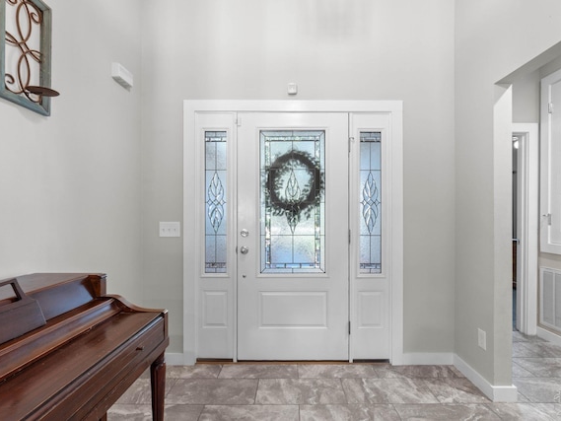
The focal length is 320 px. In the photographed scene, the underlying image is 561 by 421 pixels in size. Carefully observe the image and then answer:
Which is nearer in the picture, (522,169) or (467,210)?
(467,210)

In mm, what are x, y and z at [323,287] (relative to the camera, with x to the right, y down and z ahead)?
(372, 652, 2668)

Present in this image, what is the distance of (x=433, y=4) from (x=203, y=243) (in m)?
2.78

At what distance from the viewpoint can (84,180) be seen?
1986 mm

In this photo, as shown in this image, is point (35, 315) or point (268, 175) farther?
point (268, 175)

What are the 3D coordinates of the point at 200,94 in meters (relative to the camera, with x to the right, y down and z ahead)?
(-0.67, -0.98, 2.70)

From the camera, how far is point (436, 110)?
261 centimetres

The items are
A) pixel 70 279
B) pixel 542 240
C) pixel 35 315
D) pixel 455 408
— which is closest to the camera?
pixel 35 315

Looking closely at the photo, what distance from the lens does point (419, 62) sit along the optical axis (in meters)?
2.61

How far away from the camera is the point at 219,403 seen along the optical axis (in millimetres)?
2117

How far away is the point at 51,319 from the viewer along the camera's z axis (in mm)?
1215

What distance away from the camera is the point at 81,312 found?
1.32 metres

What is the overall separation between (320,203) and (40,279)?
191cm

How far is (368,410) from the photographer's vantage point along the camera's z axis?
2.01m

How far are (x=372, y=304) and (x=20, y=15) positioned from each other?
9.33 ft

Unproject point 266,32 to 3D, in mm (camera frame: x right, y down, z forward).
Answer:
(-112, -1497, 2658)

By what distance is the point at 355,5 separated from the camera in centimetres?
262

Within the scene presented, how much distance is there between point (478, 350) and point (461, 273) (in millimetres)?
569

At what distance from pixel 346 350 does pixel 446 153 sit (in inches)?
73.2

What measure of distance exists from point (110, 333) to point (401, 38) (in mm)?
2887

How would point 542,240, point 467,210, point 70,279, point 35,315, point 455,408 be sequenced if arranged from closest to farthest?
point 35,315, point 70,279, point 455,408, point 467,210, point 542,240

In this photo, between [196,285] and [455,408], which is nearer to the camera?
[455,408]

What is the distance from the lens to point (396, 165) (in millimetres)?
2612
